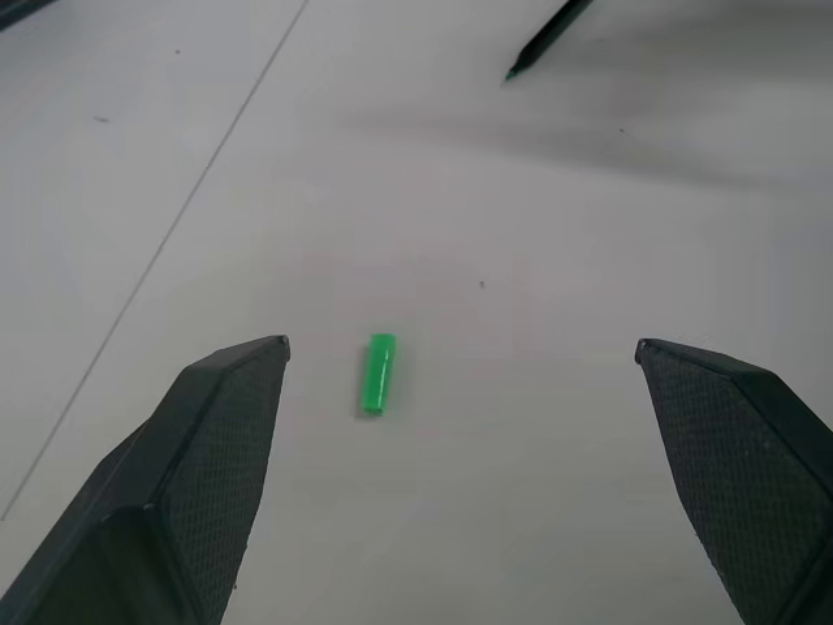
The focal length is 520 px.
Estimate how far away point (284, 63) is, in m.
0.319
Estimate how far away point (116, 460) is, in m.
0.062
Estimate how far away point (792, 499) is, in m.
0.062
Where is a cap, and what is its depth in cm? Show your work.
Pixel: (376, 374)
Opposite edges: (368, 415), (384, 334)
Size in the image = sqrt((384 - 368)**2 + (415 - 334)**2) = 83 px
Actual size ~ 3.4 cm
Distance = focal length * actual size / size in the image = 520 * 3.4 / 83 = 21.3 cm
